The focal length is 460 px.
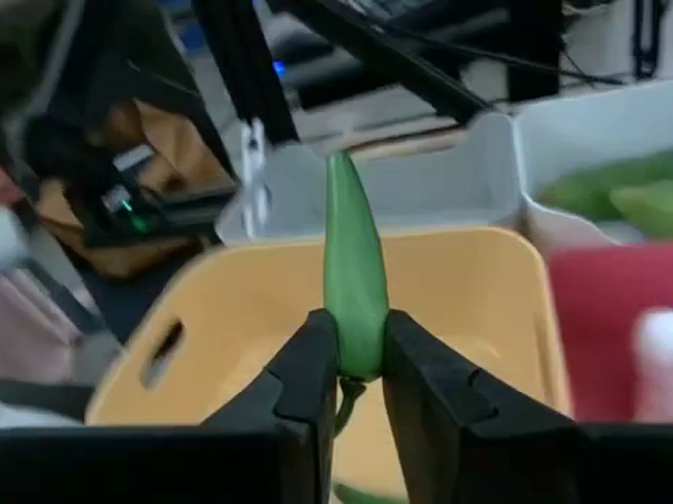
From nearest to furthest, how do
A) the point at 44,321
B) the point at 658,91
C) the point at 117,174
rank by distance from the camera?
the point at 658,91 < the point at 117,174 < the point at 44,321

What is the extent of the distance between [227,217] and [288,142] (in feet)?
0.381

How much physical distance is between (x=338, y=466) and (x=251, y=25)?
1.028ft

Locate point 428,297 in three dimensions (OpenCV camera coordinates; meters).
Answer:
(0.054, 0.027, 0.275)

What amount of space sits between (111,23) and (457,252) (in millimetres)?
419

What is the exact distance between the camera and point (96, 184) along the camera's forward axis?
480mm

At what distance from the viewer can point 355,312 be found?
0.101 meters

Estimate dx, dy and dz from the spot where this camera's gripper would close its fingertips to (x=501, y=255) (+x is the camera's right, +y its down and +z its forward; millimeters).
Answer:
(79, -17, 130)

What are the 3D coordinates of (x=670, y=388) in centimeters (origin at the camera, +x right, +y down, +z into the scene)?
(13.7, 5.6, 19.2)

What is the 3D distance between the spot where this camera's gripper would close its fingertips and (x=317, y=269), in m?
0.174

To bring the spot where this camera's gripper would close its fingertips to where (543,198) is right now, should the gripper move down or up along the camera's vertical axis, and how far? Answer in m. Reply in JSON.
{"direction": "up", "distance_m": 0.058}

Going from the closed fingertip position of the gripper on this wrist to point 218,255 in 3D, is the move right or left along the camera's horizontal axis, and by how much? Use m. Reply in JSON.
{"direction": "left", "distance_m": 0.080}

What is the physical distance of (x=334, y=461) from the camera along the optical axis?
235mm

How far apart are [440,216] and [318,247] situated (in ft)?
0.500

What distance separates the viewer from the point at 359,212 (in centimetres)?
11.3

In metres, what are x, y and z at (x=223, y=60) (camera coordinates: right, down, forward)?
(-0.092, -0.156, 0.367)

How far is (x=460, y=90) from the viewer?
0.374 meters

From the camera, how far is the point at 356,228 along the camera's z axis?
0.110 m

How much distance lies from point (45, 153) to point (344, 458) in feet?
1.344

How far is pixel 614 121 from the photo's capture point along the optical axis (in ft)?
1.059

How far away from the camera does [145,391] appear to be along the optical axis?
229mm

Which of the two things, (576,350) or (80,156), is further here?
(80,156)

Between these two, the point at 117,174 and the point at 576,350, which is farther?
the point at 117,174

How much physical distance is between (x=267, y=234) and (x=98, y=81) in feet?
0.910

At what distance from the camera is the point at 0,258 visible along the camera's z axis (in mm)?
701

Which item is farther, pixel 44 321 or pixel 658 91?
pixel 44 321

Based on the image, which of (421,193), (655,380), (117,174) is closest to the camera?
(655,380)
